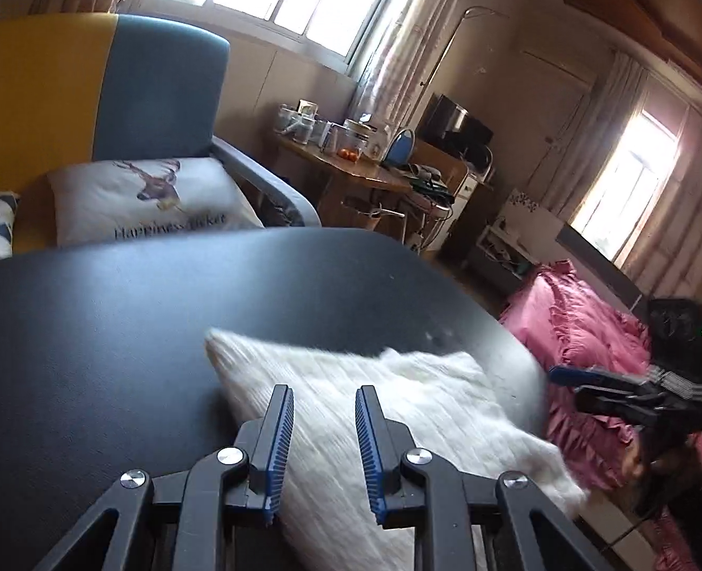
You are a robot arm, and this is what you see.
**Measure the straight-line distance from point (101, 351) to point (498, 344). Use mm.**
Around 606 mm, point to point.

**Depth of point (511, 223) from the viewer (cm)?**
The camera is 251.6 cm from point (511, 223).

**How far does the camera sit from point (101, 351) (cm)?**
21.4 cm or so.

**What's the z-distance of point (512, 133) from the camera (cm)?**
Maybe 238.4 cm.

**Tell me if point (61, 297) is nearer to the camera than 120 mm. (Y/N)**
N

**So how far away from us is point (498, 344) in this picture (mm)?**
Looks like 560 mm.

